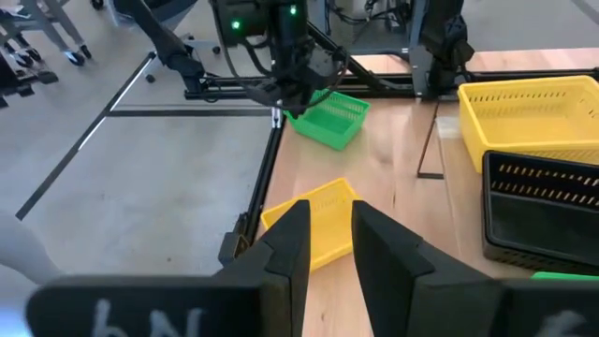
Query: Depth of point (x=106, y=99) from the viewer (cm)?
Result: 253.6
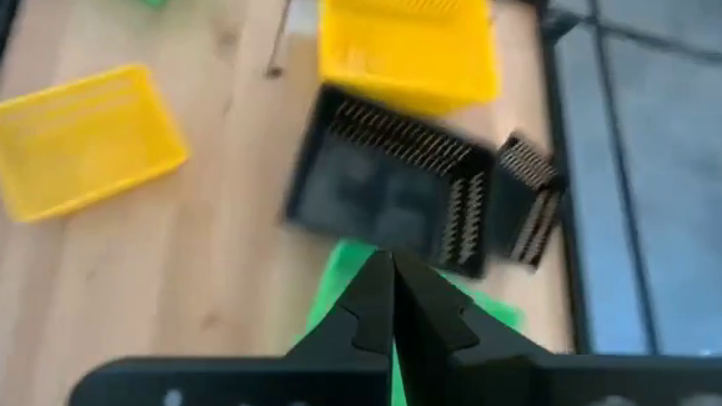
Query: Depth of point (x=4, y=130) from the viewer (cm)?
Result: 37.0
